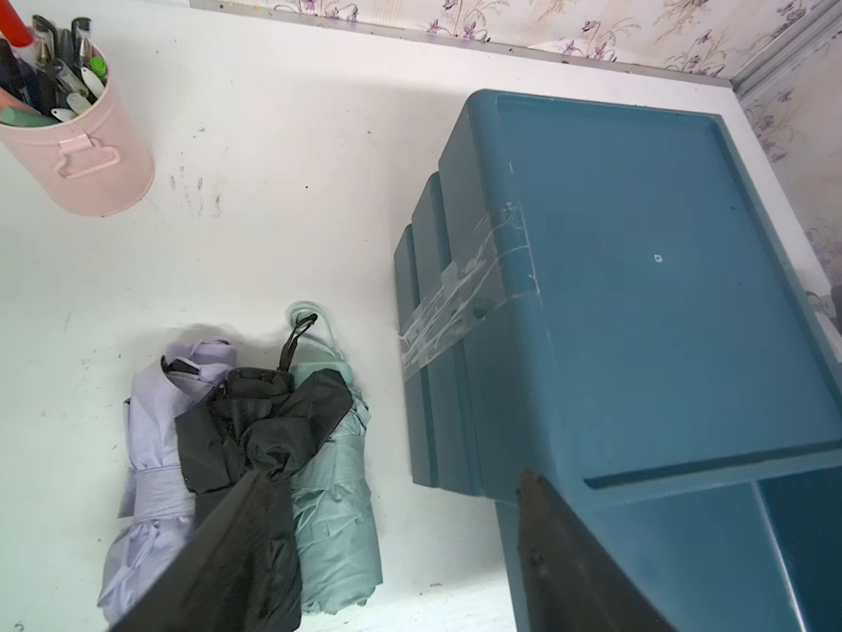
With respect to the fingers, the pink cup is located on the left.
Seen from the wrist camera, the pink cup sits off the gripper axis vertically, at 0.8 cm up.
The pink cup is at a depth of 32.6 cm.
